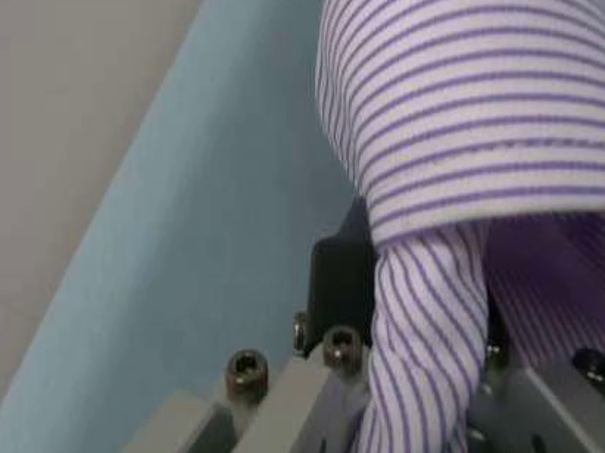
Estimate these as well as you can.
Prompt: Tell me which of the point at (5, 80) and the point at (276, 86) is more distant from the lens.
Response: point at (276, 86)

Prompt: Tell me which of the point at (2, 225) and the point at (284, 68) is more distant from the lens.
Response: point at (284, 68)

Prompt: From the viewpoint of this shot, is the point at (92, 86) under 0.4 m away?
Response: no

